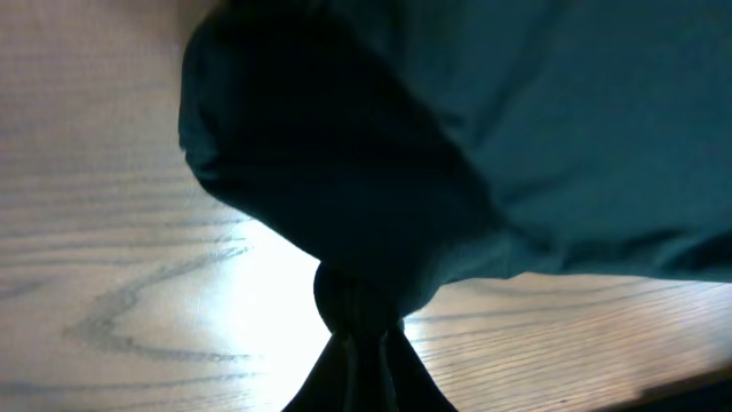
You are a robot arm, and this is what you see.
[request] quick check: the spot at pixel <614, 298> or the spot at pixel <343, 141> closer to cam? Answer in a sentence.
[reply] The spot at pixel <343, 141> is closest.
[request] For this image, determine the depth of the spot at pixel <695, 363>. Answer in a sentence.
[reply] The depth is 0.327 metres.
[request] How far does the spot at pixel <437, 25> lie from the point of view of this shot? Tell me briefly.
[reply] About 0.173 metres.
